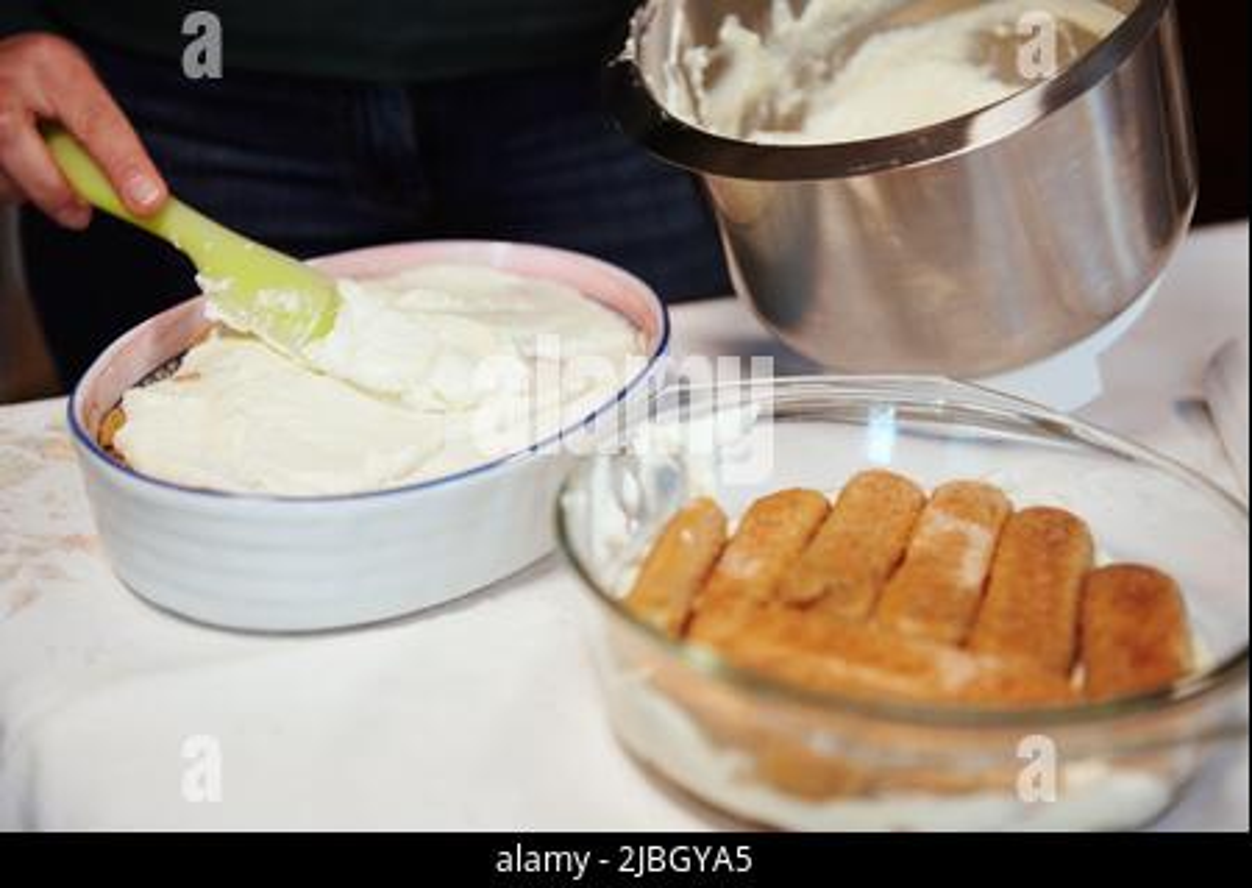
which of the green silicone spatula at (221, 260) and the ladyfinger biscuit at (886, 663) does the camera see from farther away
green silicone spatula
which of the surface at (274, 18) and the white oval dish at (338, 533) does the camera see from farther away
surface at (274, 18)
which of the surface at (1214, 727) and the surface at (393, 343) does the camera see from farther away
surface at (393, 343)
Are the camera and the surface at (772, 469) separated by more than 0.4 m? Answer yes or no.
yes
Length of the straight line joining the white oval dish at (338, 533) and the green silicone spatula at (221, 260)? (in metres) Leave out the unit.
0.176
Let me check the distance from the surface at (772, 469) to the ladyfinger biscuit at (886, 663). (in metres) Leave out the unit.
0.167
